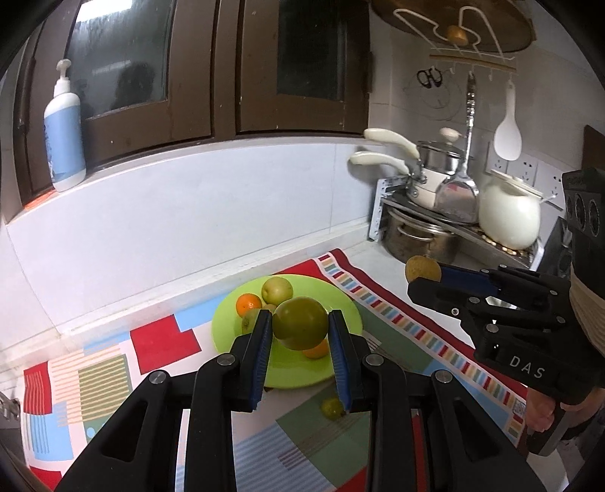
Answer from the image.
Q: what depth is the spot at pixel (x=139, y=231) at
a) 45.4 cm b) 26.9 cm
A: b) 26.9 cm
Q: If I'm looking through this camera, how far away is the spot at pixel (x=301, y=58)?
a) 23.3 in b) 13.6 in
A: b) 13.6 in
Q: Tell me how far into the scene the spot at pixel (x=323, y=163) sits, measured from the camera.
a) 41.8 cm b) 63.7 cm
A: a) 41.8 cm
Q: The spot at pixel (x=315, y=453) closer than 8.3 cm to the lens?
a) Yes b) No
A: b) No
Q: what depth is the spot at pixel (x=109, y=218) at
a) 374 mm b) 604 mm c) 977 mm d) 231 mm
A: d) 231 mm
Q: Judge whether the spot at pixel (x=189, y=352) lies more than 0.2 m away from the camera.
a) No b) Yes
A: b) Yes
